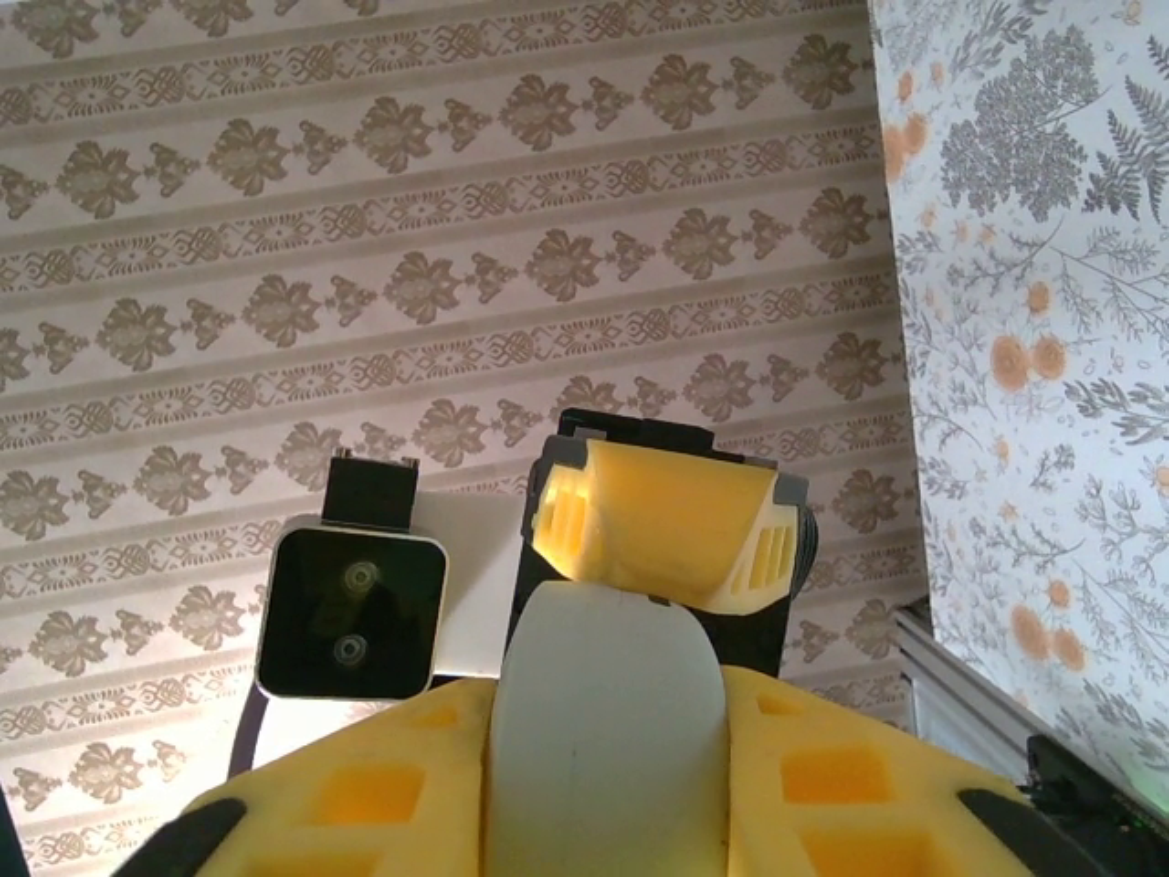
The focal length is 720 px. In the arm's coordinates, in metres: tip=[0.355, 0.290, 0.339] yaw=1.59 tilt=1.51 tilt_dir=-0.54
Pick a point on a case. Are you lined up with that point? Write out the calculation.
Case: pixel (603, 722)
Spot straight below the gripper: right of the image
Error right in the image ≈ -0.003 m
Error up in the image ≈ 0.018 m
Image right, in the arm's axes = (cos(yaw), sin(yaw)) = (cos(1.59), sin(1.59)) = (-0.019, 1.000)
Image up, in the arm's axes = (-sin(yaw), cos(yaw)) = (-1.000, -0.019)
Move = error right × image right + error up × image up = -0.003 × (-0.019, 1.000) + 0.018 × (-1.000, -0.019) = (-0.018, -0.003) m
Target = tip + move = (0.355, 0.290) + (-0.018, -0.003) = (0.337, 0.287) m
Distance to move = √((-0.018)² + (-0.003)²) = 0.018 m
Lined up (within 0.02 m)? 0.018 < 0.02, so yes
